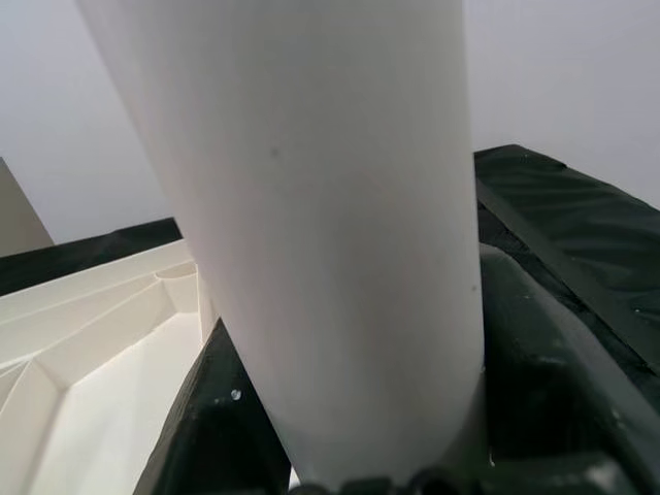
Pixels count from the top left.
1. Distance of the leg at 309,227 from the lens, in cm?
Approximately 5.4 cm.
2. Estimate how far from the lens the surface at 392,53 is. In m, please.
Approximately 0.049 m.
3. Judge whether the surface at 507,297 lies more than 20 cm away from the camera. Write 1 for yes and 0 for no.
0
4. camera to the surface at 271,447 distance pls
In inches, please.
Approximately 2.5 in.
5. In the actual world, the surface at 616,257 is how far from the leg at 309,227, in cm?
Approximately 31.8 cm.
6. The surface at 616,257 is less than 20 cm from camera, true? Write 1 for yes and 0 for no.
0
